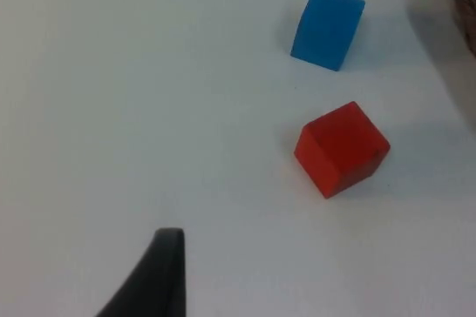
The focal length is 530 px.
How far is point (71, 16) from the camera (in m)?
0.542
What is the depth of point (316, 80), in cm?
50.6
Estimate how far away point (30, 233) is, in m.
0.422
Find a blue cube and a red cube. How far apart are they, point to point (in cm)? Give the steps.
Blue cube: at (328, 28), depth: about 47.6 cm
Red cube: at (342, 148), depth: about 40.9 cm
Difference in the image plane: about 10.3 cm
Depth difference = 47.6 - 40.9 = 6.7 cm
Total distance = sqrt(difference in the image plane^2 + depth difference^2) = sqrt(10.3^2 + 6.7^2) = 12.3 cm
